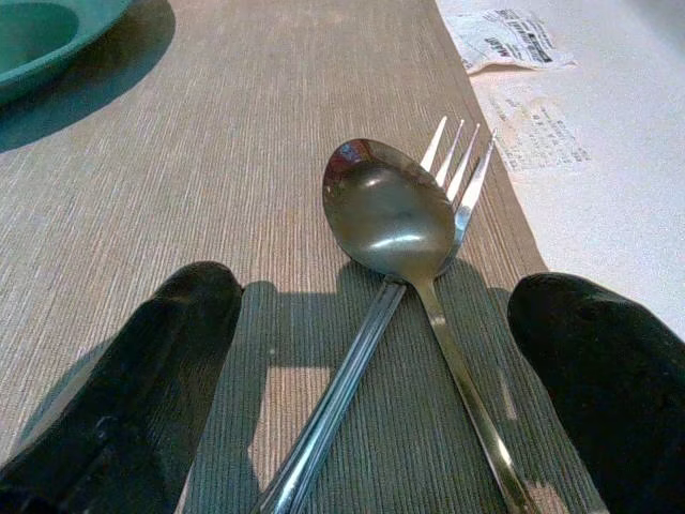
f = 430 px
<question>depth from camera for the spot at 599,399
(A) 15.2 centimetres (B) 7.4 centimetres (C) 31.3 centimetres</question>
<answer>(B) 7.4 centimetres</answer>
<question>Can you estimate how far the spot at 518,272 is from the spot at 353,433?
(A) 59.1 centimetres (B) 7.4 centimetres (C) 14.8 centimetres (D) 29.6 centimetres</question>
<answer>(B) 7.4 centimetres</answer>
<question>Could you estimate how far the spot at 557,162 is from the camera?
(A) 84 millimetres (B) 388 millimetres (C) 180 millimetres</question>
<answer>(C) 180 millimetres</answer>
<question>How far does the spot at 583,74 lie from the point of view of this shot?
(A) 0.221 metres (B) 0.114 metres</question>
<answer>(A) 0.221 metres</answer>
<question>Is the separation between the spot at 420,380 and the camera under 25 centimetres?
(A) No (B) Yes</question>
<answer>(B) Yes</answer>
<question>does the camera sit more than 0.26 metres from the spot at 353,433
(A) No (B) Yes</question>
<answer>(A) No</answer>
